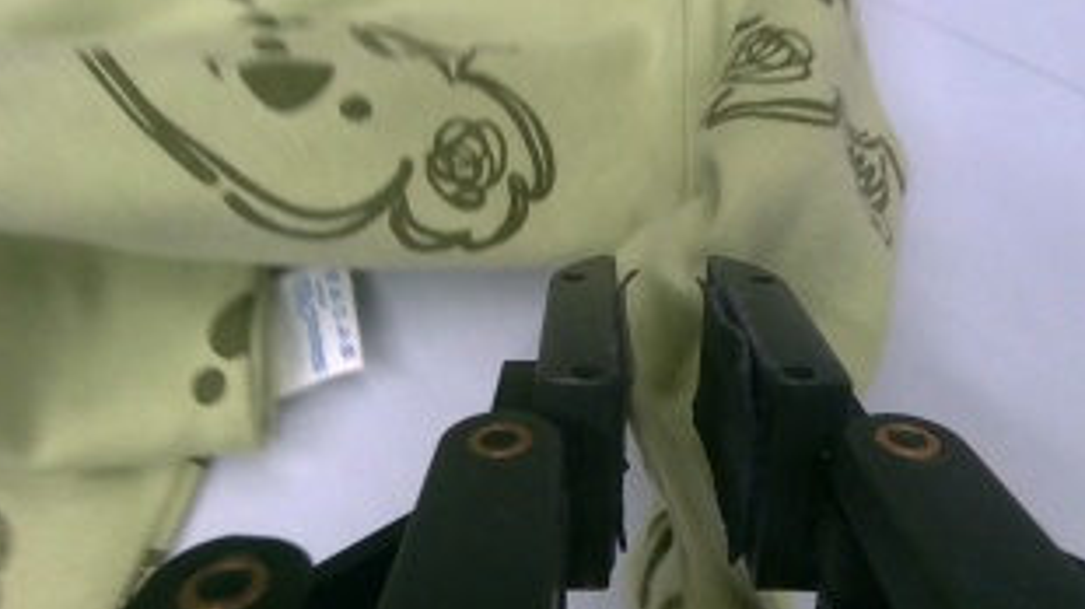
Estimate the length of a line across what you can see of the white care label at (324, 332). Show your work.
True size ~ 1.8 cm
Edges: (274, 332), (358, 332)
Apparent size = 358 - 274 = 84 px
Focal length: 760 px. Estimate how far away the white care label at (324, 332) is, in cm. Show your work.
Depth = focal length * true size / apparent size = 760 * 1.8 / 84 = 16.3 cm
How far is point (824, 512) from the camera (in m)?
0.08
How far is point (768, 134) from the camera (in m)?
0.13
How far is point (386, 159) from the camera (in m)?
0.13
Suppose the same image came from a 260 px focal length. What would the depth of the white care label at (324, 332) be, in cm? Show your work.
Depth = focal length * true size / apparent size = 260 * 1.8 / 84 = 5.6 cm
